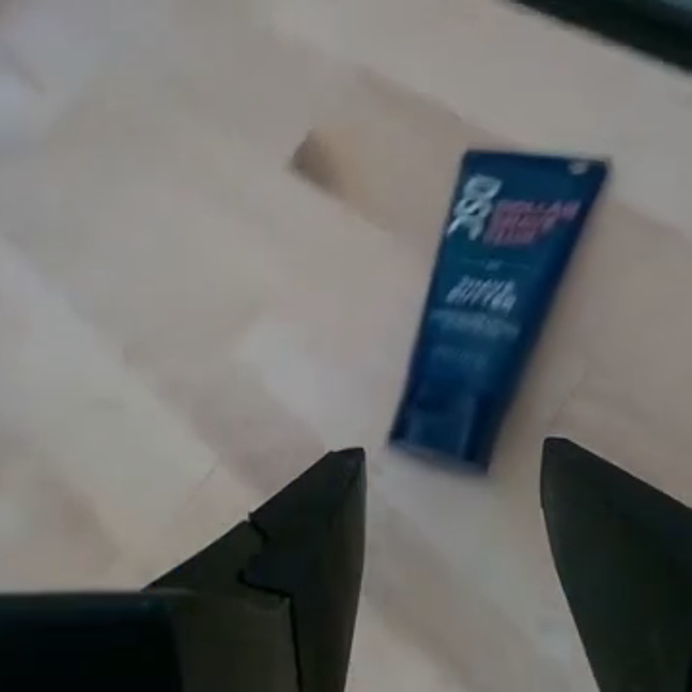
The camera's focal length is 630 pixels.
Prompt: Tell me how wide the navy shave-butter tube seen at (525, 195) is. Round it.
Response: 3 centimeters

Prompt: If I'm looking through this camera, how far away is the navy shave-butter tube seen at (525, 195)? Round it.
Response: 19 centimeters

